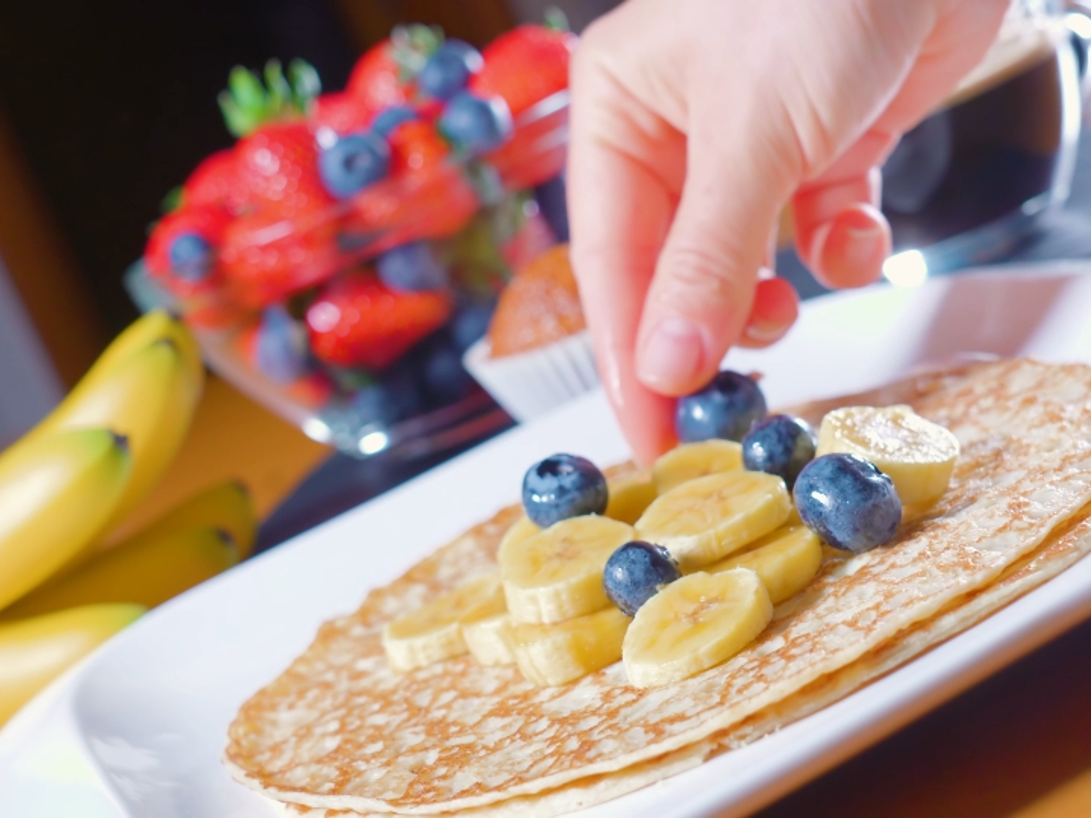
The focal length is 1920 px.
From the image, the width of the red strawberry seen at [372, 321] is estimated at 0.031 m.
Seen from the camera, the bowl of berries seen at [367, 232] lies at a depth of 0.594 m.
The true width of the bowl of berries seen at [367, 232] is 0.157 m.
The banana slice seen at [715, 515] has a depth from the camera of 0.421 m.
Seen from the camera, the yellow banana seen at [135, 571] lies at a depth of 0.575 m.
